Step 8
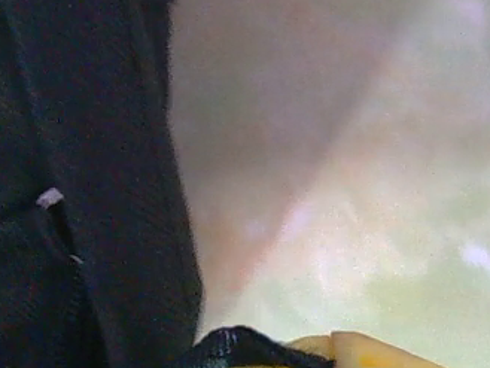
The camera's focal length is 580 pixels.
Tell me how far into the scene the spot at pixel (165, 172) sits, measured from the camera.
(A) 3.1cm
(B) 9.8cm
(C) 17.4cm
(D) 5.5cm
B
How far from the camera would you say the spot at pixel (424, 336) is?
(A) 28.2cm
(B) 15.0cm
B
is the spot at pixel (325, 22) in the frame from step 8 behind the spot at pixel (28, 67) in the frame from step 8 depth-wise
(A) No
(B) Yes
B
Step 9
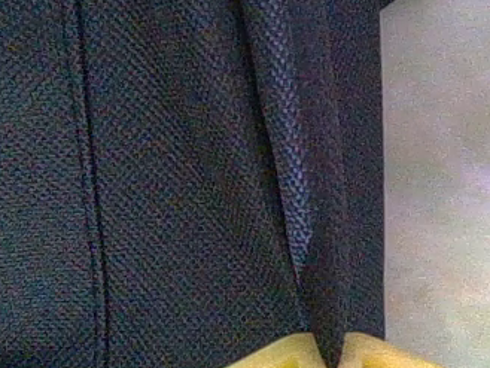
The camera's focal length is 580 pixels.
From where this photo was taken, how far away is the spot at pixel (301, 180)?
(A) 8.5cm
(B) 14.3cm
A
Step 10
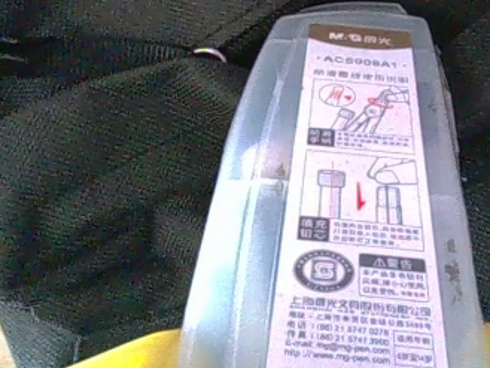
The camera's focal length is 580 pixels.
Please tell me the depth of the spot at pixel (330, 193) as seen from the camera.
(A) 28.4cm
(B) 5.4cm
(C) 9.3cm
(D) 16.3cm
C
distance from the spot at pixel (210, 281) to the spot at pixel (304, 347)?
1.8cm
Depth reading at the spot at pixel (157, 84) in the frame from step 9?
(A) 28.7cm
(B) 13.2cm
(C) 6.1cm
B
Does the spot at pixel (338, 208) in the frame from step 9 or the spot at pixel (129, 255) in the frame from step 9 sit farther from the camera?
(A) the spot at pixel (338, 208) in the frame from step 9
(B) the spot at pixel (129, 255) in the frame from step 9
B
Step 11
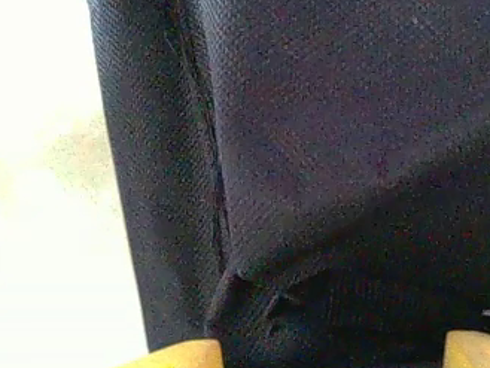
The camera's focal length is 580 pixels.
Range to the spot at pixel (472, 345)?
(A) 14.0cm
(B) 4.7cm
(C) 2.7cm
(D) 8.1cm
D
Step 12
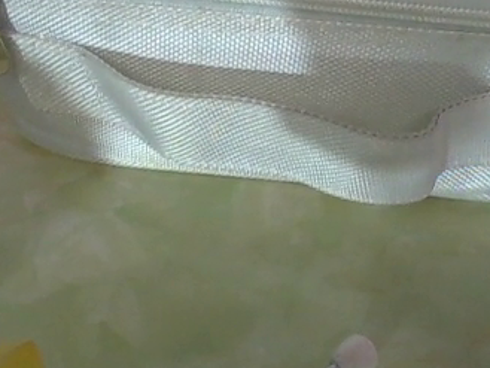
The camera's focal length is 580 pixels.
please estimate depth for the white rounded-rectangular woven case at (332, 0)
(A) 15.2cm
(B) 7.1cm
A
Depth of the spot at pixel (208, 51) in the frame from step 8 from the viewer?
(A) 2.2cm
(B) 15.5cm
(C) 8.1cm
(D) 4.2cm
B
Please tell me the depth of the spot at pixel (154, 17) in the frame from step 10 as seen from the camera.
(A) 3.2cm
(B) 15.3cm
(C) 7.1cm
B
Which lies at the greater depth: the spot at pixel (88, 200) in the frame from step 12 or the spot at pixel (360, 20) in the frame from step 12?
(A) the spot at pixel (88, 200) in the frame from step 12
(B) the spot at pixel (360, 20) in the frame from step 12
A
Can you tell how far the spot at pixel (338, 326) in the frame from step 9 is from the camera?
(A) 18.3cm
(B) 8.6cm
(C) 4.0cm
B
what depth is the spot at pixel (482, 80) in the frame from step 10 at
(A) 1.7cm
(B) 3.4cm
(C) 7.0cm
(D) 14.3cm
D
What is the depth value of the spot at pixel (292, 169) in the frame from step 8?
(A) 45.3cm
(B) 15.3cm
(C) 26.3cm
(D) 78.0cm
B
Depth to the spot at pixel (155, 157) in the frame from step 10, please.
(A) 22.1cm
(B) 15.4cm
B
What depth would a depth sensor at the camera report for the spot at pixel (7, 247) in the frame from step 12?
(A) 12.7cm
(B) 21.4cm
B
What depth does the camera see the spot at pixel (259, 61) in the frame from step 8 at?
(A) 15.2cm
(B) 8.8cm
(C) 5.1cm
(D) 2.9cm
A
